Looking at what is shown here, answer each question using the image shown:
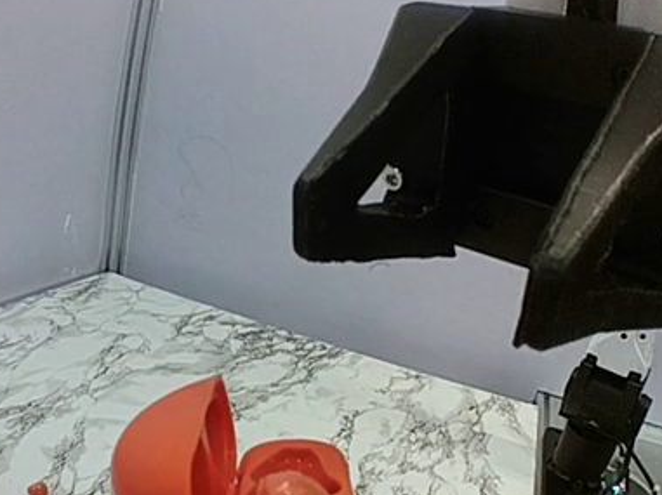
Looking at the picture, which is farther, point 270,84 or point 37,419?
point 270,84

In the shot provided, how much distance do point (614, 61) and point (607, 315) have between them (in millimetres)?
60

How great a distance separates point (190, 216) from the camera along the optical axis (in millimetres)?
929

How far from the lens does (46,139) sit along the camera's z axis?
2.539ft

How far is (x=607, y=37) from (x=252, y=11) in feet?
2.627

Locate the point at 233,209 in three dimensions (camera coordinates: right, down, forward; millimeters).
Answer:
(-150, -59, 899)

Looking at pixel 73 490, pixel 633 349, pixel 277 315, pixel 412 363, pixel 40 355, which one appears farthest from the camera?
pixel 277 315

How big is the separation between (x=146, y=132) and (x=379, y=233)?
89.1cm

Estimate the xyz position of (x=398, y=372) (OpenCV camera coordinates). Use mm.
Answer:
(91, 165, 763)

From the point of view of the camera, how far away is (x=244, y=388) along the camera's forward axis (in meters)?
0.647

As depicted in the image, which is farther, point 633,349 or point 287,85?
point 287,85

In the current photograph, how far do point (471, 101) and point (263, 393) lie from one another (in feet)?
1.806

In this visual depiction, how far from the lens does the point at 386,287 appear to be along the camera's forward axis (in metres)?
0.835

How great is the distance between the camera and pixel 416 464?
0.558 metres

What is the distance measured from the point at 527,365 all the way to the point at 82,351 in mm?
590

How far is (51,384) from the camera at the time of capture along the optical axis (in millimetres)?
562

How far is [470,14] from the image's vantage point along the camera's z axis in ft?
0.434

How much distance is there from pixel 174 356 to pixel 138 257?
345 mm

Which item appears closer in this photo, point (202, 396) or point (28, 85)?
point (202, 396)

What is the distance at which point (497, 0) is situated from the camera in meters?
0.715

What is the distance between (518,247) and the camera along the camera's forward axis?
15.3 cm

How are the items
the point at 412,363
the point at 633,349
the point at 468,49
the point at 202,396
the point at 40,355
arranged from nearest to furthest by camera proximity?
the point at 202,396
the point at 468,49
the point at 633,349
the point at 40,355
the point at 412,363

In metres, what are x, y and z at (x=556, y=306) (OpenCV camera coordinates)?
(0.031, 0.008, 0.077)
